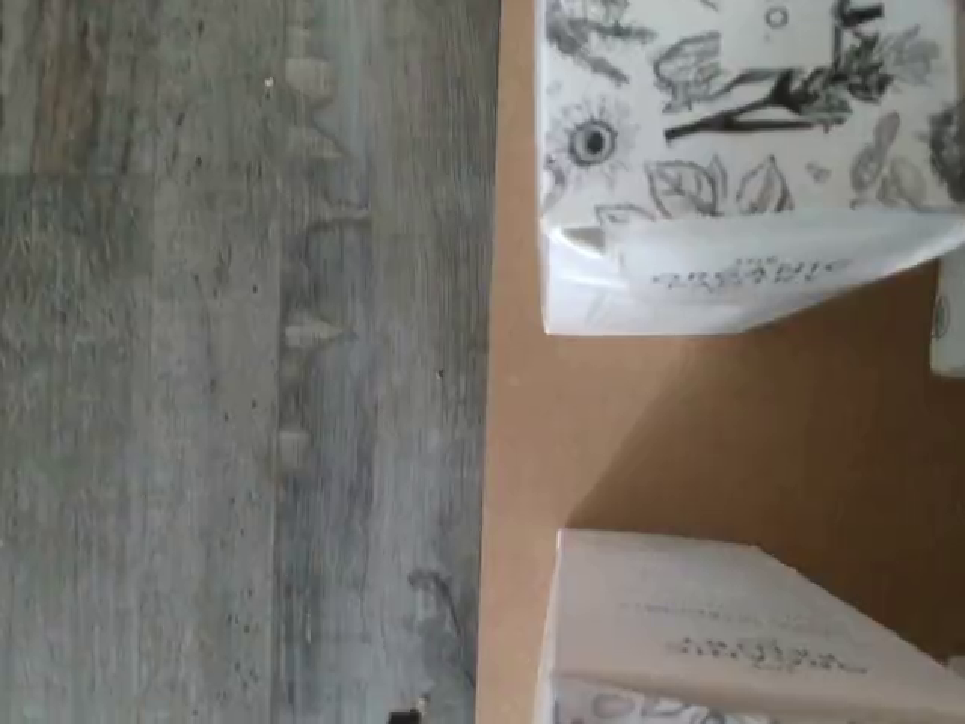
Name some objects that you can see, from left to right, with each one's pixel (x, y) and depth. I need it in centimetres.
- white floral box: [652, 629]; 15.5 cm
- white floral box: [707, 166]; 12.2 cm
- brown cardboard sheet: [825, 439]; 30.1 cm

